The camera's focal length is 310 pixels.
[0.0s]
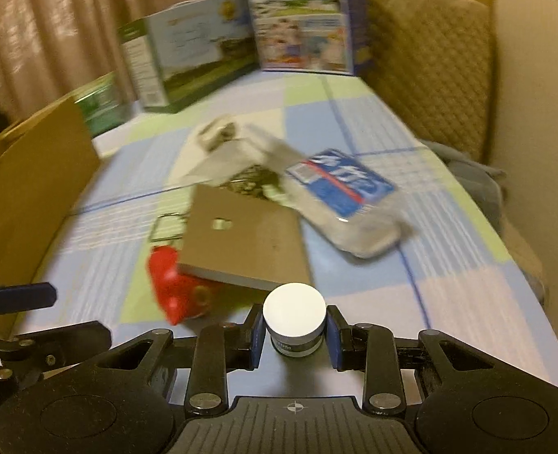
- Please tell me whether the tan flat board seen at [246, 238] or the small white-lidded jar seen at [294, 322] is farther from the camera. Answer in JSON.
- {"estimate": "tan flat board"}
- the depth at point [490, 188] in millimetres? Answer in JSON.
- {"estimate_mm": 542}
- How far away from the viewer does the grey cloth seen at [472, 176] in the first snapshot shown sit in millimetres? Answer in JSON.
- {"estimate_mm": 583}
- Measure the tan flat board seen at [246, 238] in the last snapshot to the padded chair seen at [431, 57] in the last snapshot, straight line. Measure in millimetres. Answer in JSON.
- {"estimate_mm": 663}
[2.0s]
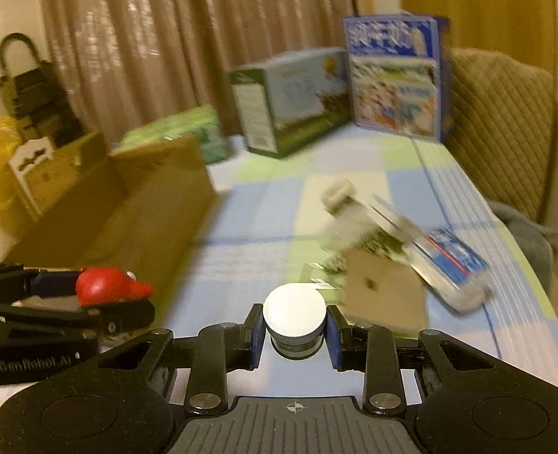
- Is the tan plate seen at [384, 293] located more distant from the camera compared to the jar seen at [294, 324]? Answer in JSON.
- {"estimate": true}
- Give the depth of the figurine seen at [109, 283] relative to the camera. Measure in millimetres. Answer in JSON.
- {"estimate_mm": 162}
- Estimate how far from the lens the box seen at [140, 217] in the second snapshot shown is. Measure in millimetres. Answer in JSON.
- {"estimate_mm": 336}
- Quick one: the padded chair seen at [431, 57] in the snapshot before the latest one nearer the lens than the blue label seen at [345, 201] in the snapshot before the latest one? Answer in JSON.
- {"estimate": false}
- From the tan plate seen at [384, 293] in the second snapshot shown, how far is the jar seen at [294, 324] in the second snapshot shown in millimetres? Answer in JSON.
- {"estimate_mm": 184}
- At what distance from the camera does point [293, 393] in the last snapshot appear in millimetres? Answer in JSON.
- {"estimate_mm": 241}
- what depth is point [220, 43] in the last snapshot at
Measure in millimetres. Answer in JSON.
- {"estimate_mm": 1325}
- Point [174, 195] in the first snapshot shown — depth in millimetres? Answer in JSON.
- {"estimate_mm": 326}
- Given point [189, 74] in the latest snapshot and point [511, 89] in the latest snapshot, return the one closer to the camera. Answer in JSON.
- {"estimate": "point [511, 89] in the latest snapshot"}
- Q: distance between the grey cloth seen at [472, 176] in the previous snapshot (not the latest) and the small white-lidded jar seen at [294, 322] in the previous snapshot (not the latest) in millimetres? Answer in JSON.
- {"estimate_mm": 646}
